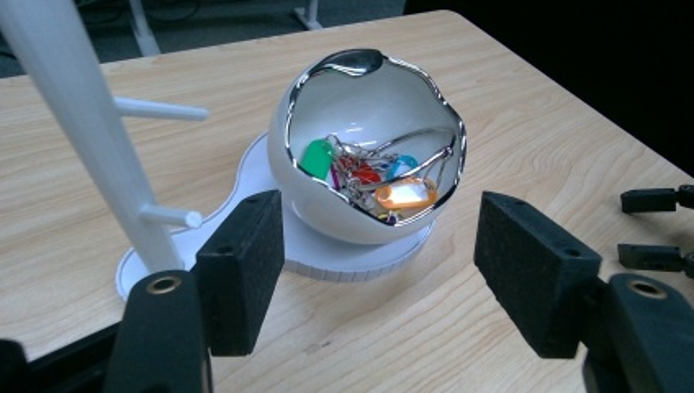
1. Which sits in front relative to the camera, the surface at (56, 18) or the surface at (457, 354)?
surface at (56, 18)
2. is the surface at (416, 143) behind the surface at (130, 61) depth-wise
no
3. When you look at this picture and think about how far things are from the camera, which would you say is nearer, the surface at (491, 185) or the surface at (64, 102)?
surface at (64, 102)
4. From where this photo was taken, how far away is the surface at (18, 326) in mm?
207
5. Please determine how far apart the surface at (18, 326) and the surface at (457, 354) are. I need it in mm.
271
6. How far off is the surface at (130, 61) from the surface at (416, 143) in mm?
310
